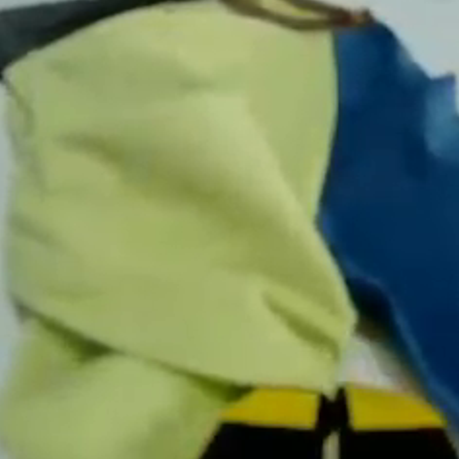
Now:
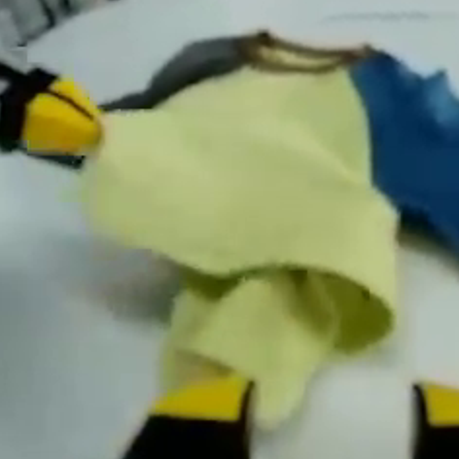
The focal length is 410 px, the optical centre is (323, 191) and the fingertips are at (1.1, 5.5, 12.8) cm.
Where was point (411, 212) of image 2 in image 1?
[358, 279]
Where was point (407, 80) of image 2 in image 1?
[406, 73]
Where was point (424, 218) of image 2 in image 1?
[378, 296]
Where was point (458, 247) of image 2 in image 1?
[409, 351]
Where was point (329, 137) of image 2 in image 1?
[282, 115]
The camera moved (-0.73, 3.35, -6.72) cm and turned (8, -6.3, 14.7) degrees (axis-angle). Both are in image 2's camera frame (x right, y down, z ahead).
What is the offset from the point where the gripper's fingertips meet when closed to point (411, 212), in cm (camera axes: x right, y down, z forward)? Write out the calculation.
Same point in image 1: (358, 279)
Lens distortion: small
Without the rotation = (358, 279) rotated by (-8, 6.3, -14.7) degrees = (436, 324)
Parallax in y = 324 − 212 = 112 px
Pixels from centre = 324 − 191 = 133 px
Depth = (focal length × move down − pixels from centre × move ahead) ÷ parallax = (410 × 3.35 − 133 × (-6.72)) ÷ 112 = (1373.5 − (-893.76)) ÷ 112 = 2267.26 ÷ 112 = 20.2 cm
Right of the camera = (x − centre x) × depth ÷ focal length = (411 − 323) × 20.2 ÷ 410 = 4.3 cm
Down from the camera = (y − centre y) × depth ÷ focal length = (212 − 191) × 20.2 ÷ 410 = 1.0 cm
From the fingertips = (right, down, depth) − fingertips = (4.3, 1.0, 20.2) − (1.1, 5.5, 12.8) = (3.2, -4.5, 7.4) cm
Between the fingers? no
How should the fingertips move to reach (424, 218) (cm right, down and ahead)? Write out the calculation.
Same point in image 1: (378, 296)
Lens distortion: small
Without the rotation = (378, 296) rotated by (-8, 6.3, -14.7) degrees = (463, 338)
Parallax in y = 338 − 218 = 120 px
Pixels from centre = 338 − 191 = 147 px
Depth = (focal length × move down − pixels from centre × move ahead) ÷ parallax = (410 × 3.35 − 147 × (-6.72)) ÷ 120 = (1373.5 − (-987.84)) ÷ 120 = 2361.34 ÷ 120 = 19.7 cm
Right of the camera ≈ 5.0 cm
Down from the camera ≈ 1.4 cm
From the fingertips = (right, down, depth) − fingertips = (5.0, 1.4, 19.7) − (1.1, 5.5, 12.8) = (3.9, -4.1, 6.9) cm
Between the fingers? no
